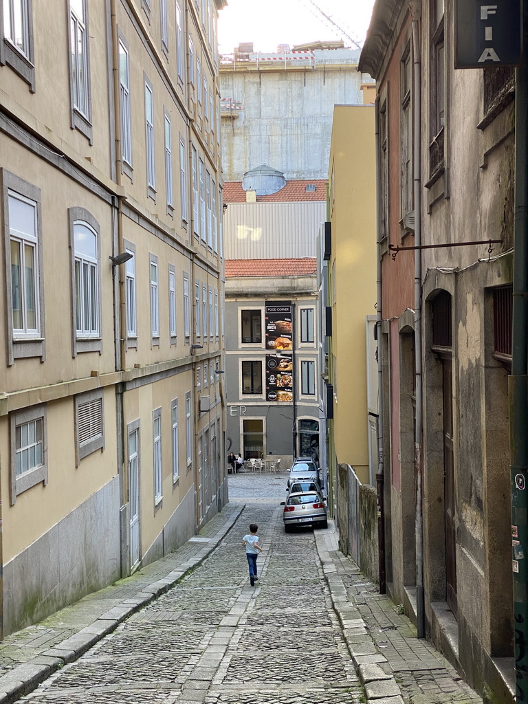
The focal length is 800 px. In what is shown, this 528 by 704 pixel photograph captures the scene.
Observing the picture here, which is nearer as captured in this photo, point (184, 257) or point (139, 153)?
point (139, 153)

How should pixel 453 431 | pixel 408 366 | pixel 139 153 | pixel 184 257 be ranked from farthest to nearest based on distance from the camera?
pixel 184 257, pixel 139 153, pixel 408 366, pixel 453 431

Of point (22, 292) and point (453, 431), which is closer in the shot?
point (453, 431)

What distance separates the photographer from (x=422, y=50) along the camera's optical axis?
8.95m

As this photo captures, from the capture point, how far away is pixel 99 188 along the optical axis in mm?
12859

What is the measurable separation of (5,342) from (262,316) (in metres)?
39.1

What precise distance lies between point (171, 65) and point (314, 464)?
1996cm

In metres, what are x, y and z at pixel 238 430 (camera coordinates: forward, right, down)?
(47.75, -1.50, 4.69)

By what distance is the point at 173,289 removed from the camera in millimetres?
20547

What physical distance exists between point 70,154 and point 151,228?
650 cm

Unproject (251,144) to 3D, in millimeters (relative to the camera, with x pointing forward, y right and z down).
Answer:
(58094, -873, -15089)

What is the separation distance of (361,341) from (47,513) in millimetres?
13726

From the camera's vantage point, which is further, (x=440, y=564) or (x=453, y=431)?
(x=440, y=564)

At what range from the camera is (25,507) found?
29.1ft

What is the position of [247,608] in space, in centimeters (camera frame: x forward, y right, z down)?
(1234, -25, 395)

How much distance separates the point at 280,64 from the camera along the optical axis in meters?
58.0

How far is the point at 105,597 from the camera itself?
11.5 metres

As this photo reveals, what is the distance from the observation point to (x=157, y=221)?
17781 mm

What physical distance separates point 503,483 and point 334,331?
717 inches

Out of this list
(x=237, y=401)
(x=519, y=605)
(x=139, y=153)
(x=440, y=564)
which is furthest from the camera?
(x=237, y=401)

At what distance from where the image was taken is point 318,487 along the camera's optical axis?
2905cm

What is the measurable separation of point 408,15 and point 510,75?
5432 mm

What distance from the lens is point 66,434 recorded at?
10.8 metres
